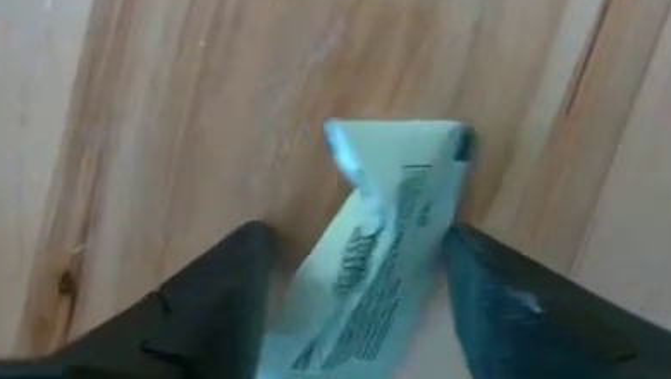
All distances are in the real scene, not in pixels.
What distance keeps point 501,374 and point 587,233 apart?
0.034 metres

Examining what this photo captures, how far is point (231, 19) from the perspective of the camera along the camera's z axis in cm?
9.3

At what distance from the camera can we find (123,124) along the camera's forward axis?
0.321 ft

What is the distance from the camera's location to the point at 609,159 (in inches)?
3.96

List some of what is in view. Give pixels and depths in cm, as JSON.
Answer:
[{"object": "single wrapper", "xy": [372, 255], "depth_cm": 9.5}]

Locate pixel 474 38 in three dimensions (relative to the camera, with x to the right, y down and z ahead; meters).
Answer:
(0.024, -0.026, 0.095)

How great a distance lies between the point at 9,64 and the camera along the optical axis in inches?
3.73

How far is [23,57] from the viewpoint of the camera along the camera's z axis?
0.095 meters

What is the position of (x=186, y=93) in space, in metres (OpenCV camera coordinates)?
(-0.026, -0.017, 0.097)

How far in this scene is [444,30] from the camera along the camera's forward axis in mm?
94

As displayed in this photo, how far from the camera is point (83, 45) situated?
0.094m

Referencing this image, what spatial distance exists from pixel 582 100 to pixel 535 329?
0.143 feet

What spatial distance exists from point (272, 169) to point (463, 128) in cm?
3.4

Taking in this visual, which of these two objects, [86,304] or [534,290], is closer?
[534,290]

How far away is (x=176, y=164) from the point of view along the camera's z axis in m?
0.100
